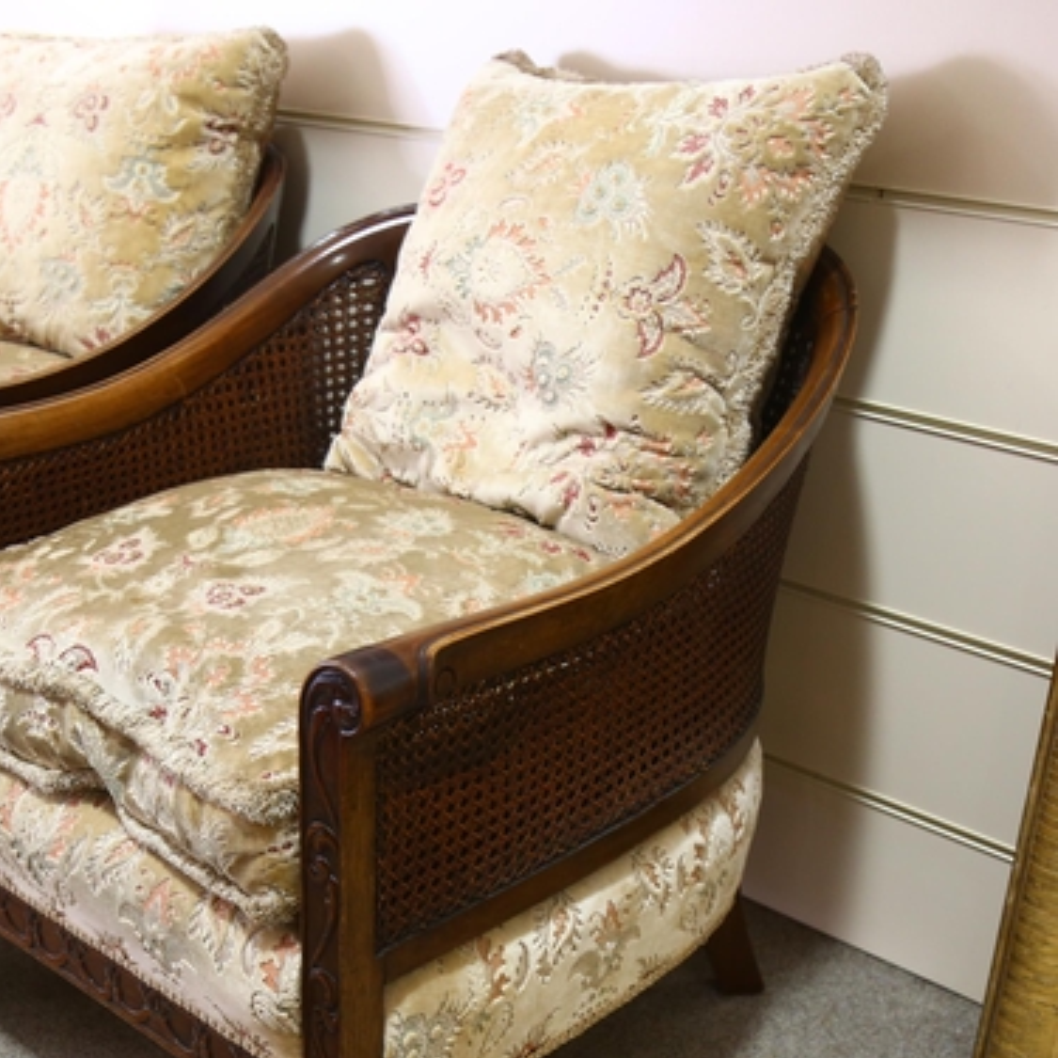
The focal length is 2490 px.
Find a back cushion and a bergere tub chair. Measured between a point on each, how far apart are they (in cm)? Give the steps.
Back cushion: at (605, 292), depth: about 208.4 cm
Bergere tub chair: at (371, 633), depth: about 192.2 cm
Offset in the image plane: about 35.1 cm
Depth offset = 208.4 - 192.2 = 16.2 cm
Straight-line distance = sqrt(offset in the image plane^2 + depth offset^2) = sqrt(35.1^2 + 16.2^2) = 38.7 cm
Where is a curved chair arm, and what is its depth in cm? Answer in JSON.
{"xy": [537, 737], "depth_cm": 186.1}
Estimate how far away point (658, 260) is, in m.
2.06
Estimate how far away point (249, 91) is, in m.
2.55
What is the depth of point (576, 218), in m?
2.11
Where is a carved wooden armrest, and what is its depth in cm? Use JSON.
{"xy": [119, 424], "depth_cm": 230.1}
